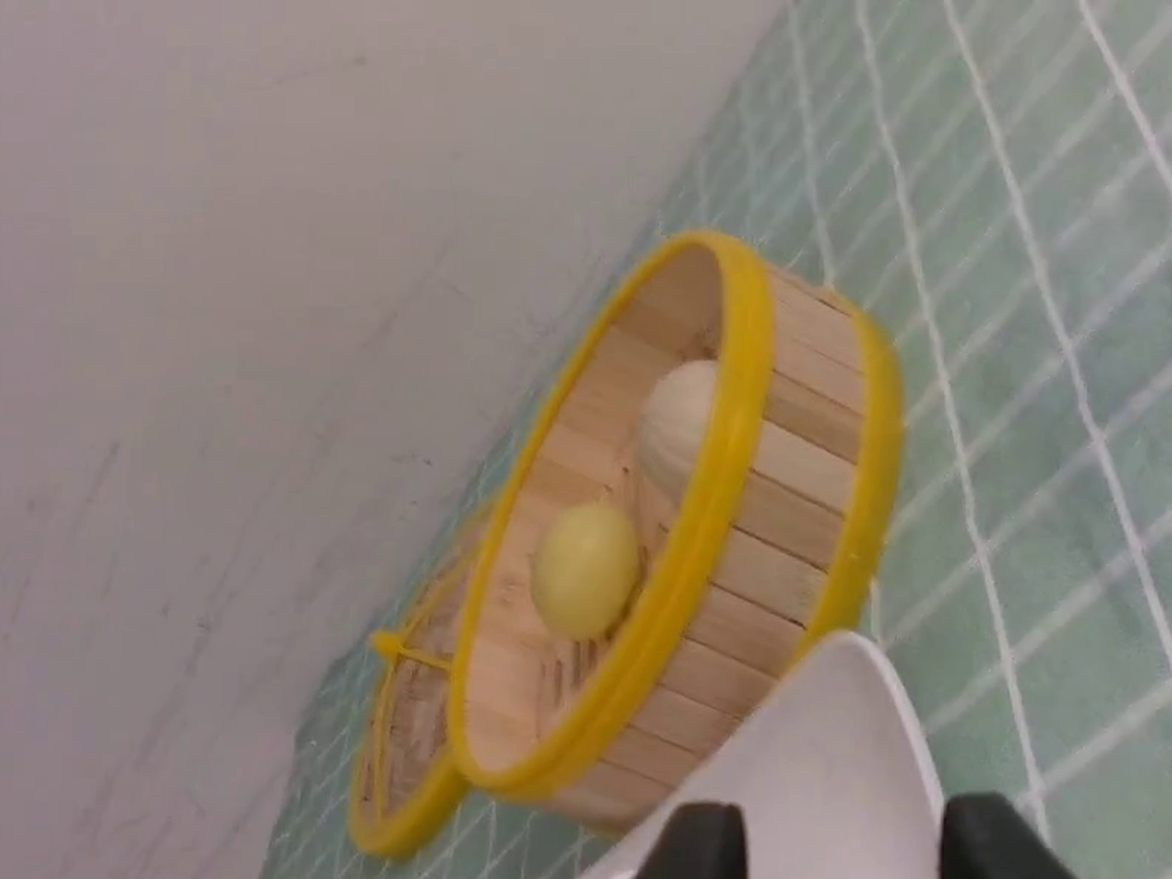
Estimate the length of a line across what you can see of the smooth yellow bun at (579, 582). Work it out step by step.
Real size ≈ 5.6 cm
Edges: (555, 631), (616, 508)
Size in pixels = √((616 − 555)² + (631 − 508)²) = 137 px
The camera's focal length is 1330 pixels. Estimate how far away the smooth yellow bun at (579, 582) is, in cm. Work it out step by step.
Depth = focal length × real size ÷ size in pixels = 1330 × 5.6 ÷ 137 = 54.4 cm
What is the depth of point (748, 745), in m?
0.420
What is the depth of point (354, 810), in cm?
83.0
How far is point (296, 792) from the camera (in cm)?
111.3
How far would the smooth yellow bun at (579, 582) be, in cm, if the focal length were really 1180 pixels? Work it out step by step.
Depth = focal length × real size ÷ size in pixels = 1180 × 5.6 ÷ 137 = 48.2 cm
